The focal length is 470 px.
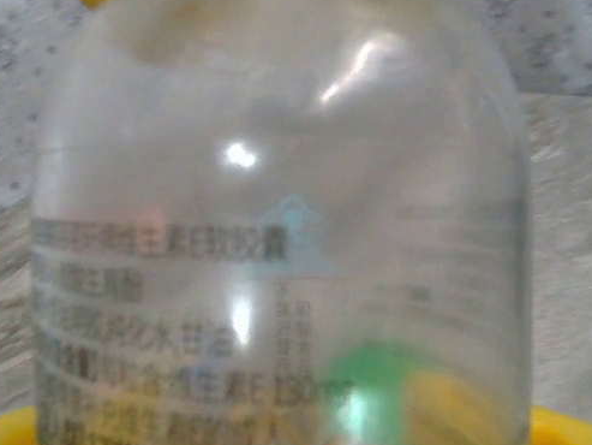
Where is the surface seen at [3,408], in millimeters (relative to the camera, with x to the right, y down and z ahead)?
(-195, 124, 302)

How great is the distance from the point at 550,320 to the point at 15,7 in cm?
61.8

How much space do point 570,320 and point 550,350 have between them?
31mm

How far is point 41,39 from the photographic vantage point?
559 mm

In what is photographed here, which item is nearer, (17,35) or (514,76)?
(17,35)

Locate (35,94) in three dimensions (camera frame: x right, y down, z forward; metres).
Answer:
(-0.321, -0.157, 0.563)

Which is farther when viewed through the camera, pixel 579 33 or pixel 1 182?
pixel 579 33

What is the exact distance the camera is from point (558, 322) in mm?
302

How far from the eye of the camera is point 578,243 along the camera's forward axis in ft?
1.188

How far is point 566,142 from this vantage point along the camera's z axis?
19.34 inches

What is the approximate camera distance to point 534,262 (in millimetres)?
351

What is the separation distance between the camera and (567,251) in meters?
0.356

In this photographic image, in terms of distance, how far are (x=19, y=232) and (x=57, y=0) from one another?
0.962 feet

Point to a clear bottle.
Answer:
(277, 236)

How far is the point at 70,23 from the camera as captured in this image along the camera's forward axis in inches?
23.00

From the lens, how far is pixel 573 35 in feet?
2.012

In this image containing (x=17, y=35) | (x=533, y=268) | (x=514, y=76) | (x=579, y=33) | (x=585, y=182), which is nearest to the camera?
(x=533, y=268)

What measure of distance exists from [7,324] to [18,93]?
1.018 ft
